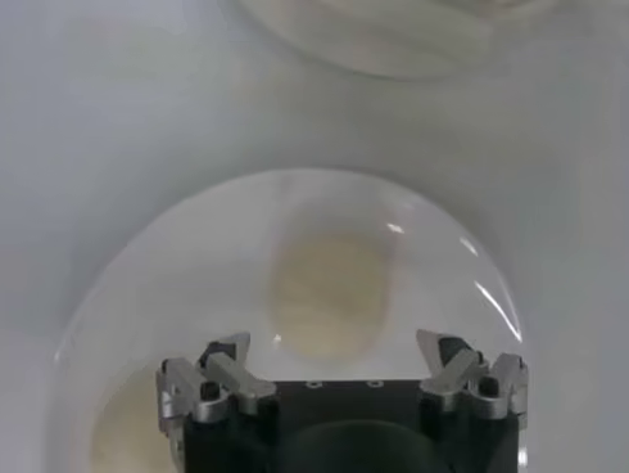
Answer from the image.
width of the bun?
75 mm.

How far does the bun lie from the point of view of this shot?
274 mm.

